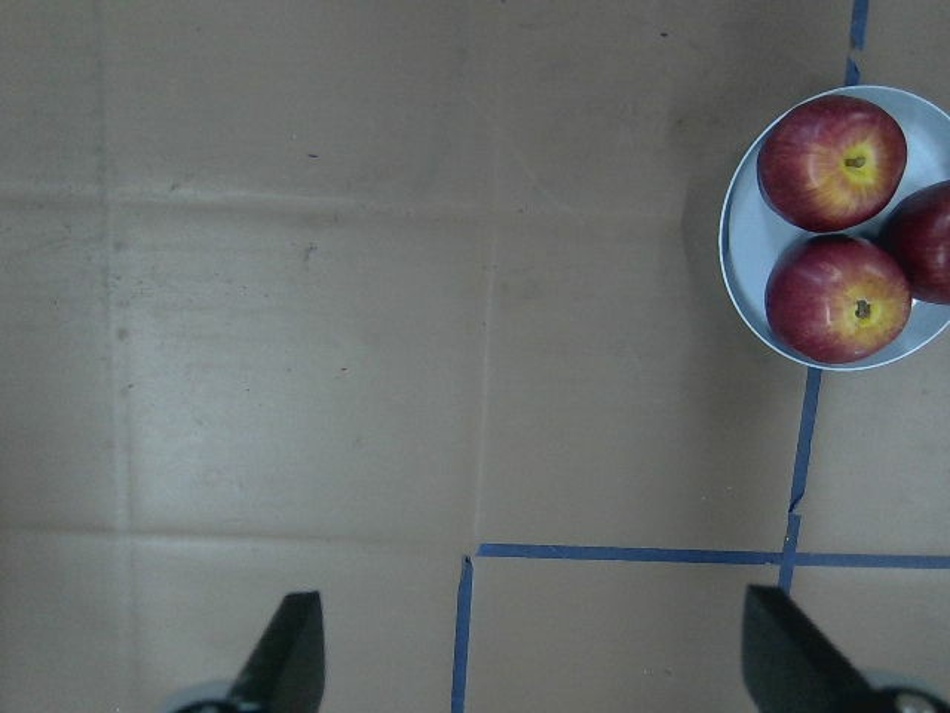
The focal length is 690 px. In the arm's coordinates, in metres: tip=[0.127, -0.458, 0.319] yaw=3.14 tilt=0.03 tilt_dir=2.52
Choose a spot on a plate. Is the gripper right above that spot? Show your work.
Plate: pixel (757, 236)
Where the gripper would land: (485, 390)
Offset right in the picture ≈ 0.183 m
Offset up in the picture ≈ 0.100 m
Picture right, in the arm's axes = (cos(yaw), sin(yaw)) = (cos(3.14), sin(3.14)) = (-1.000, 0.002)
Picture up, in the arm's axes = (-sin(yaw), cos(yaw)) = (-0.002, -1.000)
Move = offset right × picture right + offset up × picture up = 0.183 × (-1.000, 0.002) + 0.100 × (-0.002, -1.000) = (-0.183, -0.100) m
Target = tip + move = (0.127, -0.458) + (-0.183, -0.100) = (-0.056, -0.558) m
Distance to move = √((-0.183)² + (-0.100)²) = 0.209 m
Lined up (within 0.02 m)? 0.209 ≥ 0.02, so no
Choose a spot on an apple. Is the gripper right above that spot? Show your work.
Apple: pixel (833, 159)
Where the gripper would land: (485, 390)
Offset right in the picture ≈ 0.197 m
Offset up in the picture ≈ 0.139 m
Picture right, in the arm's axes = (cos(yaw), sin(yaw)) = (cos(3.14), sin(3.14)) = (-1.000, 0.002)
Picture up, in the arm's axes = (-sin(yaw), cos(yaw)) = (-0.002, -1.000)
Move = offset right × picture right + offset up × picture up = 0.197 × (-1.000, 0.002) + 0.139 × (-0.002, -1.000) = (-0.197, -0.139) m
Target = tip + move = (0.127, -0.458) + (-0.197, -0.139) = (-0.070, -0.597) m
Distance to move = √((-0.197)² + (-0.139)²) = 0.241 m
Lined up (within 0.02 m)? 0.241 ≥ 0.02, so no
